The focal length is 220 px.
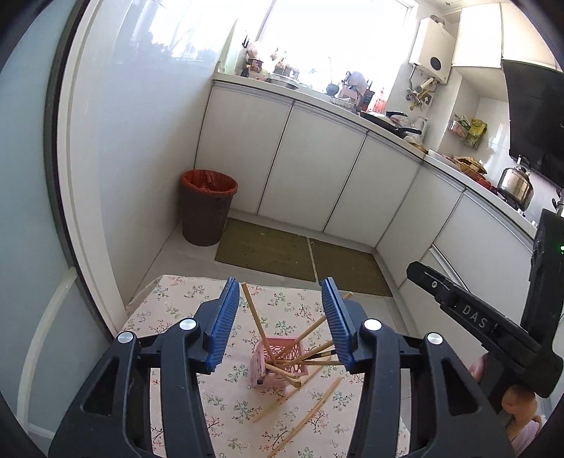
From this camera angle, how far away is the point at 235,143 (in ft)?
3.280

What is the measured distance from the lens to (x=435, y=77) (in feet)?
3.473

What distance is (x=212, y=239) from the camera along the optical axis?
3.314ft

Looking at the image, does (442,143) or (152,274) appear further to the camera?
(442,143)

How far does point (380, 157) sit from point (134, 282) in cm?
128.2

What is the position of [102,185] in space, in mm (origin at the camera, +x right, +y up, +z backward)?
(-408, 102, -360)

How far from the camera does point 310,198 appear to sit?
1177 millimetres

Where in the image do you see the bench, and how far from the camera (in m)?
(169,302), 0.424 m

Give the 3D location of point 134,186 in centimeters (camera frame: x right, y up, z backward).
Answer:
(-43.1, 13.0, -51.9)

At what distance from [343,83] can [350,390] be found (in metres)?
1.641

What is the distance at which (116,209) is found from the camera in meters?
0.451

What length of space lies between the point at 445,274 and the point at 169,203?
1.265m

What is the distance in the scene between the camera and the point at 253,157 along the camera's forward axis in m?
1.044

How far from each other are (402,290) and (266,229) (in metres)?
0.853

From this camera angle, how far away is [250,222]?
1278 millimetres

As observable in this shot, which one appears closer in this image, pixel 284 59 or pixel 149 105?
pixel 149 105

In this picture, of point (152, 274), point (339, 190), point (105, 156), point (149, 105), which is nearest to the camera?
point (105, 156)

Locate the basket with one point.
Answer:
[278,366]

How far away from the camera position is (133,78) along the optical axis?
31.2 centimetres
